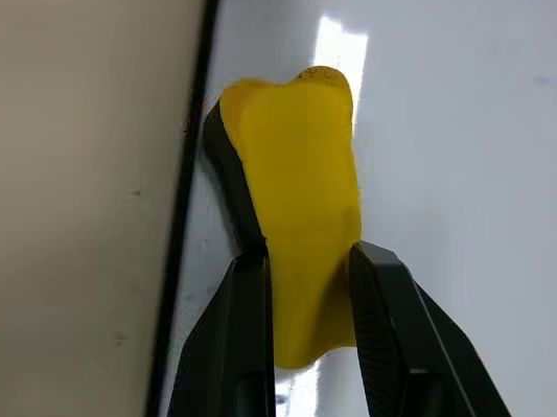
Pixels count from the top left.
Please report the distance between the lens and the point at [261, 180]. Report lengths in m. Maybe 0.092 meters.
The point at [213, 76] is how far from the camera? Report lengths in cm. Roughly 11.0 centimeters from the viewpoint.
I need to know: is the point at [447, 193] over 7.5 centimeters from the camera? Yes
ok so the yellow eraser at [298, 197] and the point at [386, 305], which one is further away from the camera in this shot That would be the yellow eraser at [298, 197].
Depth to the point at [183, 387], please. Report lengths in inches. Approximately 2.4 inches.
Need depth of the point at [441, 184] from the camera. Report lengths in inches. Roughly 5.2 inches from the viewpoint.
